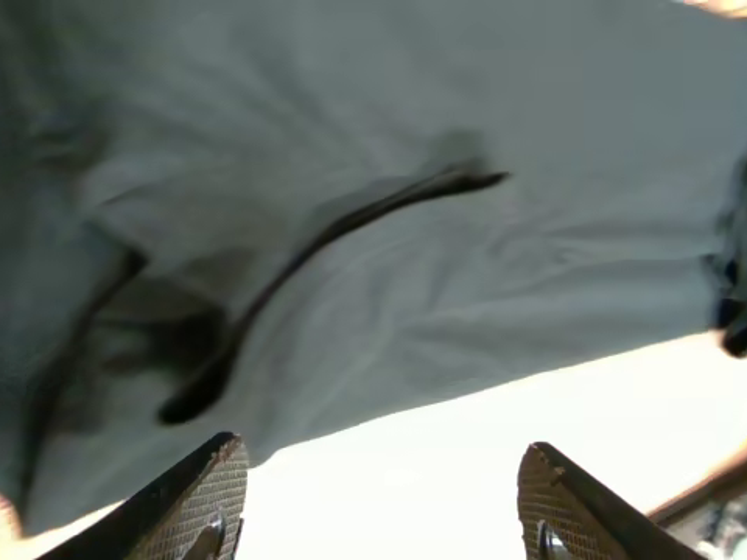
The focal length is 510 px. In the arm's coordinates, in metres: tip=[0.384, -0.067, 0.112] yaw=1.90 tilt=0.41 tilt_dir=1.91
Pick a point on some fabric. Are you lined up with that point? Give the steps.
Fabric: pixel (271, 109)
Going straight down, the gripper lands at: (272, 267)
Offset right in the picture ≈ 0.009 m
Offset up in the picture ≈ 0.050 m
Picture right, in the arm's axes = (cos(yaw), sin(yaw)) = (cos(1.90), sin(1.90)) = (-0.323, 0.946)
Picture up, in the arm's axes = (-sin(yaw), cos(yaw)) = (-0.946, -0.323)
Move = offset right * picture right + offset up * picture up = 0.009 * (-0.323, 0.946) + 0.050 * (-0.946, -0.323) = (-0.050, -0.008) m
Target = tip + move = (0.384, -0.067) + (-0.050, -0.008) = (0.334, -0.075) m
Length of the move = sqrt((-0.050)^2 + (-0.008)^2) = 0.051 m
Lined up (within 0.02 m)? 0.051 >= 0.02, so no
